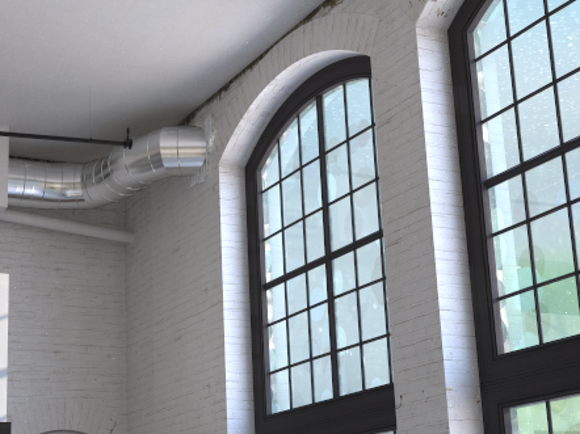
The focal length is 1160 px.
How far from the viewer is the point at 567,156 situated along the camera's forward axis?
6.78 m

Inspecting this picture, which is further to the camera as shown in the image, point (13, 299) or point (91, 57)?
point (13, 299)

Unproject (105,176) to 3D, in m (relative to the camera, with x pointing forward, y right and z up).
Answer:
(10.95, -1.74, 0.38)

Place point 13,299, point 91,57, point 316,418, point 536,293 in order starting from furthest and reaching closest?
1. point 13,299
2. point 91,57
3. point 316,418
4. point 536,293

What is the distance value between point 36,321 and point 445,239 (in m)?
5.45

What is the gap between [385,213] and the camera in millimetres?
7822

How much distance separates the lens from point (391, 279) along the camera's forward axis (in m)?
7.67

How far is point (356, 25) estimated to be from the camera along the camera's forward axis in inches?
330

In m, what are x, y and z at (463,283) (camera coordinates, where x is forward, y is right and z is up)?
(7.33, 1.09, -0.42)

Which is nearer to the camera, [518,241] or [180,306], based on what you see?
[518,241]

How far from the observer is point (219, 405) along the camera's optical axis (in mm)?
9767

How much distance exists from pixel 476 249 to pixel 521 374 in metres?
0.89

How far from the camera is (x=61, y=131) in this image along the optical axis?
11198 mm

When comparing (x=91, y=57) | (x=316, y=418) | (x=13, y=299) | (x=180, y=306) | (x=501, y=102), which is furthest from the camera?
(x=13, y=299)

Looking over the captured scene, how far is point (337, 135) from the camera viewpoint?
358 inches

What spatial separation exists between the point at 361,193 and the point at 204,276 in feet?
7.08

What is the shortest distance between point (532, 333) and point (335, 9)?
3052 mm

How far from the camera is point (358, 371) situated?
8512 millimetres

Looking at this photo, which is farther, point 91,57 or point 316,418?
point 91,57

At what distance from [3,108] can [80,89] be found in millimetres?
840

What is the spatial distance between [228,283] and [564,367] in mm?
4010

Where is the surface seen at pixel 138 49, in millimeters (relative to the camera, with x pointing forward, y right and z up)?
(9485, -1240, 1372)

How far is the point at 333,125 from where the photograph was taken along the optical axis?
9176mm
